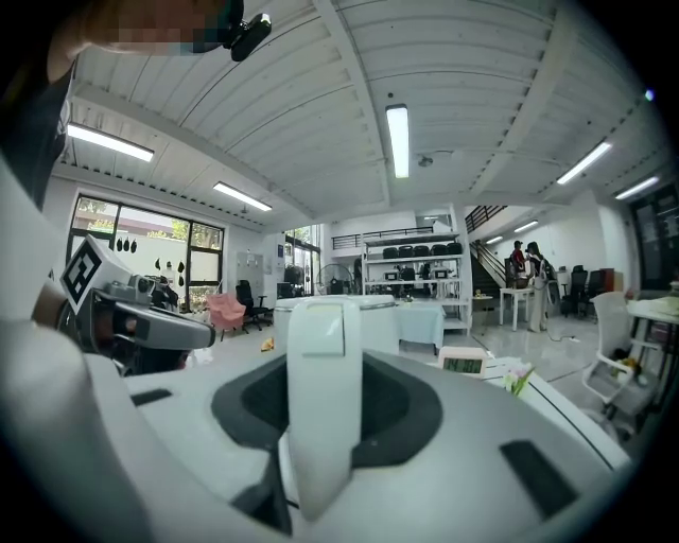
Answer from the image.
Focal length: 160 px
Estimate depth: the spot at 408,159. Roughly is fine.
1.6 m
Is the spot at 451,327 less than 1.2 m from the camera? True or false?
False
Let me know the depth of the spot at 218,260. Roughly is fine.
3.7 m
Depth-wise, how much farther is the spot at 253,302 than the spot at 402,195? Roughly is fine.
0.7 m
depth of the spot at 410,281
Roughly is fine.
2.7 m
Please determine how far apart the spot at 402,195 and the spot at 253,302 are. Roughly is fine.
4.3 m
